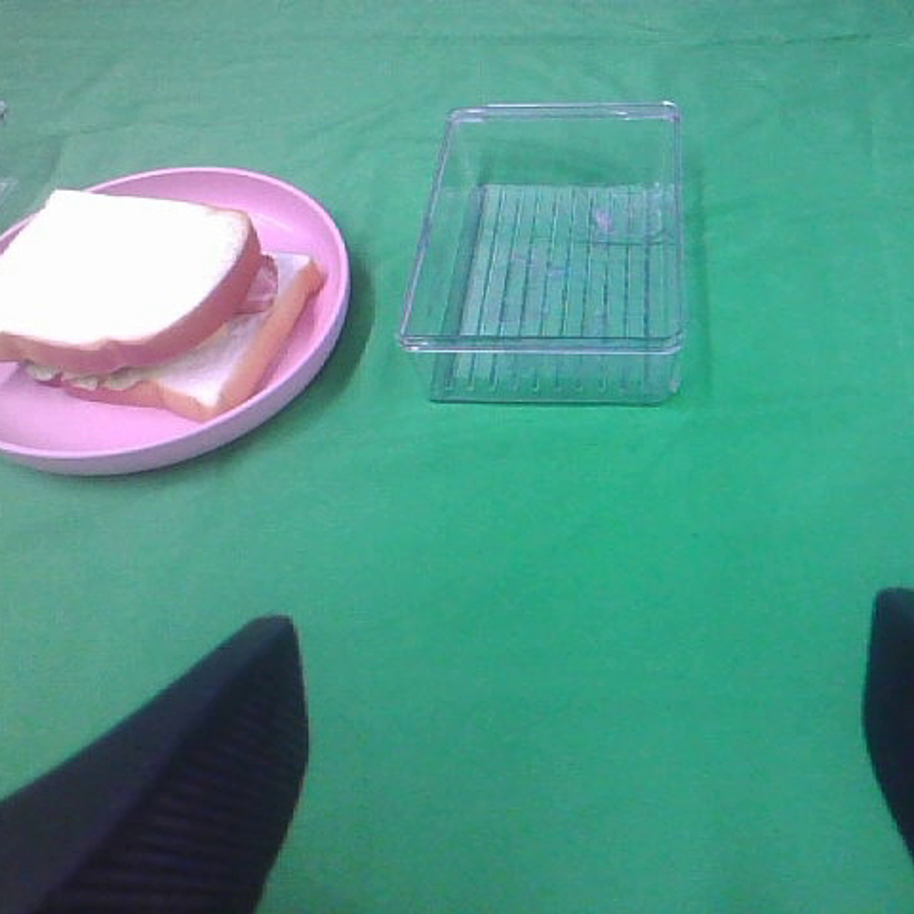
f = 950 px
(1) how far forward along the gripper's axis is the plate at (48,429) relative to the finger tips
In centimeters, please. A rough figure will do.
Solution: 34 centimeters
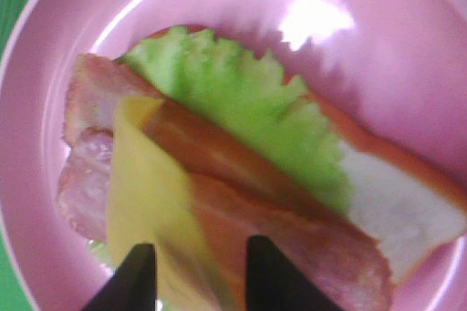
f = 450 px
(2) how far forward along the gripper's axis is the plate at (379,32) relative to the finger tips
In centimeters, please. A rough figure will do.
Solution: 6 centimeters
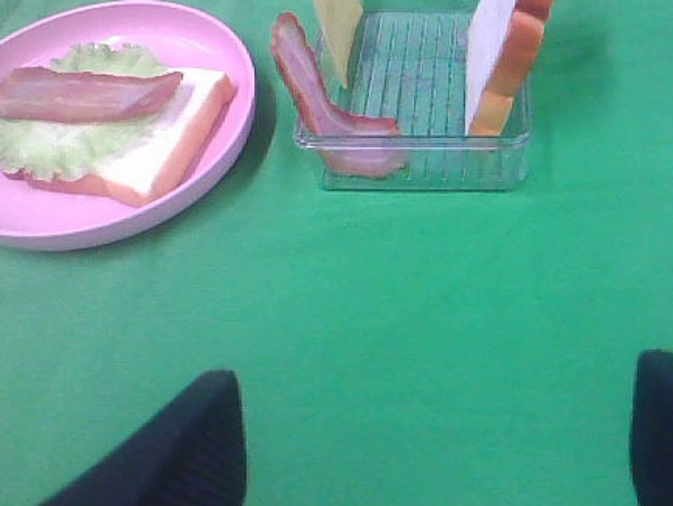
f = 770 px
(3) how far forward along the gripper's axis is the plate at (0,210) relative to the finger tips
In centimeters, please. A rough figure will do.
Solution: 34 centimeters
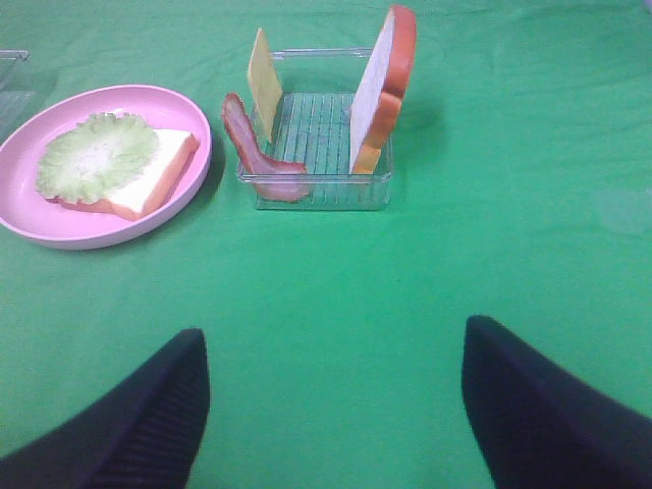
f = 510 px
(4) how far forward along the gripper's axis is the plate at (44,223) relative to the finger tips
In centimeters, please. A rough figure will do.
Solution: 34 centimeters
